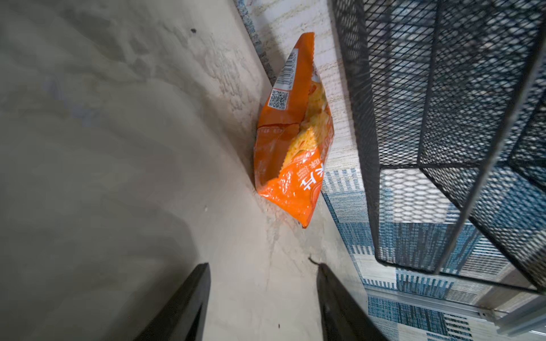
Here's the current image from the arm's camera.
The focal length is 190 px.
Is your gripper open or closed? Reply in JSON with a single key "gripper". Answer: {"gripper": "open"}
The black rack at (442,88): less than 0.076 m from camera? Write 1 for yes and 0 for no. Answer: 0
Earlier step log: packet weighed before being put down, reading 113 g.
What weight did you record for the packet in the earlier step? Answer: 113 g
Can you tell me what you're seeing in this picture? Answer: I see a shiny orange packet with a barcode on a smooth greyish surface, next to a black metal mesh rack and some patterned tiles, with my two gripper fingers in the foreground.
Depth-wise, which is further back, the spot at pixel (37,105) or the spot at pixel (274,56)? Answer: spot at pixel (274,56)
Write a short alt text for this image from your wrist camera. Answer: An orange packet lies on a pale surface beside a black mesh rack, with dark gripper fingers at the bottom edge.
